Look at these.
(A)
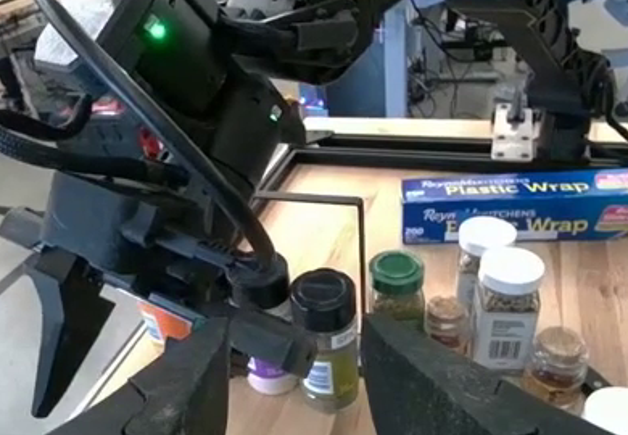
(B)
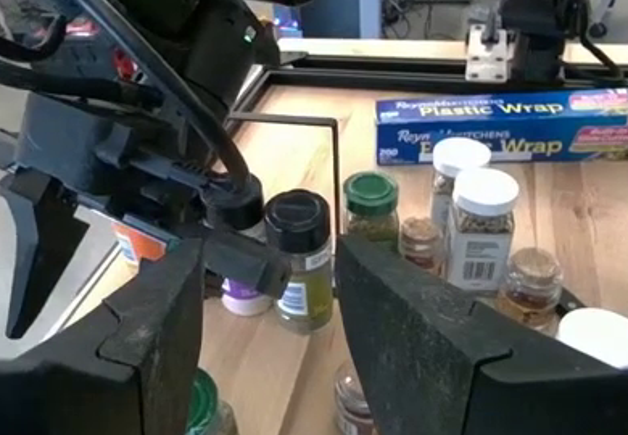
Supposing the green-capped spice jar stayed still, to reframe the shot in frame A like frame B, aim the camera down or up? down
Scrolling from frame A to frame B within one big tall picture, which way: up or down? down
